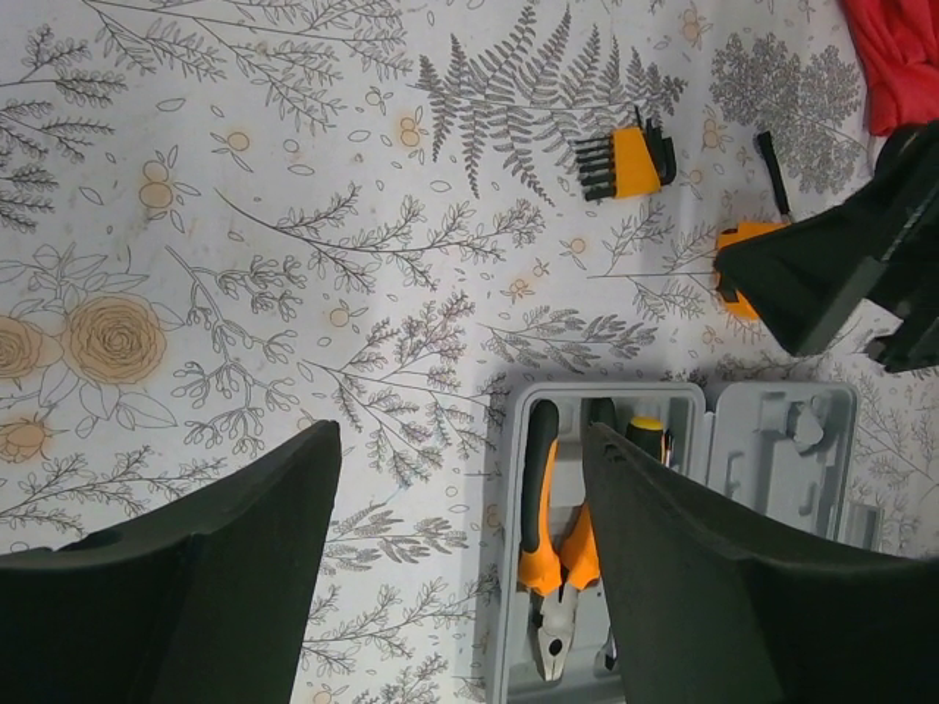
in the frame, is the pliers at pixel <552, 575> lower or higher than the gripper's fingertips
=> The pliers at pixel <552, 575> is lower in the frame.
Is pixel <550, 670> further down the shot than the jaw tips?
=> Yes.
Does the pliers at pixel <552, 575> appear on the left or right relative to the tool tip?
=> The lateral correction needed for the pliers at pixel <552, 575> is to the right.
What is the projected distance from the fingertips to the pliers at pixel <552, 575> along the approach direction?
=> The gripper's remaining advance to be level with the pliers at pixel <552, 575> is 25 mm.
